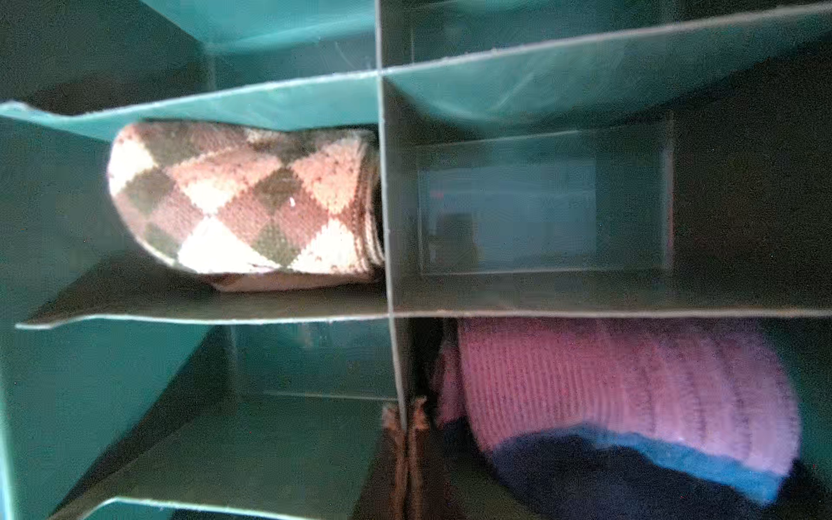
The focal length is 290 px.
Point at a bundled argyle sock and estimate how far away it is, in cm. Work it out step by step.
Position in the image: (235, 201)
Opposite edges: (115, 205), (373, 205)
Span in the image = 373 − 115 = 258 px
Actual span ≈ 9.4 cm
Distance = focal length × actual span ÷ span in the image = 290 × 9.4 ÷ 258 = 10.6 cm
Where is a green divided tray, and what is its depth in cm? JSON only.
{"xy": [605, 145], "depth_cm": 12.5}
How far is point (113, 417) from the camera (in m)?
0.12
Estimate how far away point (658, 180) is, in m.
0.12
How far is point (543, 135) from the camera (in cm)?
12.9
